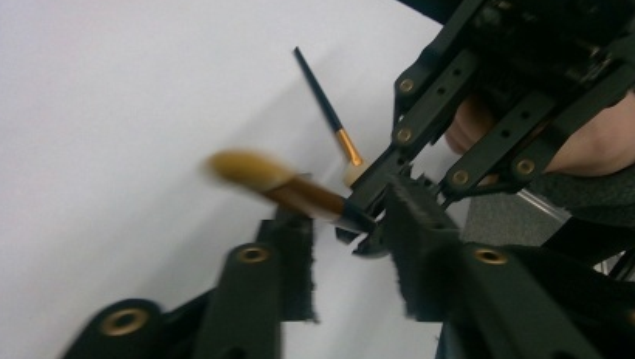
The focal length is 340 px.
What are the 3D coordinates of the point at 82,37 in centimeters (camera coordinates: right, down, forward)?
(-17.6, -10.7, 25.3)

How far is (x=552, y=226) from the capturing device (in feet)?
4.208

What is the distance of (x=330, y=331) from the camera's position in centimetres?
18.9

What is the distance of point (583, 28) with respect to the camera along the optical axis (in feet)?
0.403

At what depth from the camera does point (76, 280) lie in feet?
0.542

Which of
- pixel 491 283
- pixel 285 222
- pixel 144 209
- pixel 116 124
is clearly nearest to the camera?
pixel 491 283

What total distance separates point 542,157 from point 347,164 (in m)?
0.147

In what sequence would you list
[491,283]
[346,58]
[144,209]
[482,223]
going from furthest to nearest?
1. [482,223]
2. [346,58]
3. [144,209]
4. [491,283]

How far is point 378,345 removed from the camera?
19.3cm

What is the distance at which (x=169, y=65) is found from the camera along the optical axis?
0.264m

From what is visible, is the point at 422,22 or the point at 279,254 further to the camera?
the point at 422,22

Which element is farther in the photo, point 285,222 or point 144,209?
point 144,209

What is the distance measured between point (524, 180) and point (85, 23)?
1.038 feet

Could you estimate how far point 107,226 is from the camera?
0.603ft

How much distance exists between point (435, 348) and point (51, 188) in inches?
9.45

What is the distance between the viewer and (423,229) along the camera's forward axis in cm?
7.7

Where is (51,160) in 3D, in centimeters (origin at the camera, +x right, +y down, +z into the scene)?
(-15.4, -1.1, 19.5)

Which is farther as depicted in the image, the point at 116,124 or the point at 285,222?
the point at 116,124

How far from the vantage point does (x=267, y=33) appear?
0.327 metres

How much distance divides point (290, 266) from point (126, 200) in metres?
0.155

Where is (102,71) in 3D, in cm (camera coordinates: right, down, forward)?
(-15.4, -7.7, 24.1)

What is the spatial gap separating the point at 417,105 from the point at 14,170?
0.216 meters

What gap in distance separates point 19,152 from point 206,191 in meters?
0.104
